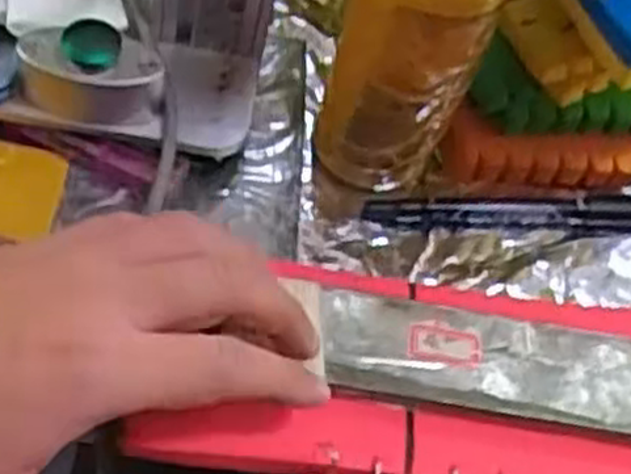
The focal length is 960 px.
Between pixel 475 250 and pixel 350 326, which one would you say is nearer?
pixel 350 326

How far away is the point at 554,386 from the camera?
36.9 centimetres

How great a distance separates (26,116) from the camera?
1.317ft

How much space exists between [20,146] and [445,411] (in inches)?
8.29

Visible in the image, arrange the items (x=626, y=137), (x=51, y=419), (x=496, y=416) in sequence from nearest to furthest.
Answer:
(x=51, y=419)
(x=496, y=416)
(x=626, y=137)

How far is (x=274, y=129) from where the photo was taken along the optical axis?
449 mm

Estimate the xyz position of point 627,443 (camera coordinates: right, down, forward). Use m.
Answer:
(0.114, 0.077, 0.371)

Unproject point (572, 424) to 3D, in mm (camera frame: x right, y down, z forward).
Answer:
(94, 70, 367)

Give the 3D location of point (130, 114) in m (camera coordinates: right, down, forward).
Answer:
(-0.077, -0.051, 0.401)

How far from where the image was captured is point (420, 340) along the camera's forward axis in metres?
0.369

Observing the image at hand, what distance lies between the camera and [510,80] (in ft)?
1.439

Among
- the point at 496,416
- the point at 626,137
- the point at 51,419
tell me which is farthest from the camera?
the point at 626,137

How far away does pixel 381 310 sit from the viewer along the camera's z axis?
0.373m

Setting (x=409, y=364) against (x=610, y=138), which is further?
(x=610, y=138)

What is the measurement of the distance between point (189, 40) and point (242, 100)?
44 mm

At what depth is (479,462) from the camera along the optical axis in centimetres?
35.6

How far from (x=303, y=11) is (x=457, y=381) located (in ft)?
0.739

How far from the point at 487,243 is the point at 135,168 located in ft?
0.511

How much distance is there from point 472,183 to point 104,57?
0.573 feet

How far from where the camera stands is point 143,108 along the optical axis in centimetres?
40.0

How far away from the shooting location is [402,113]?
0.397 meters

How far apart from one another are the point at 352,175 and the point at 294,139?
34 millimetres

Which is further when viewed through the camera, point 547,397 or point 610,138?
point 610,138
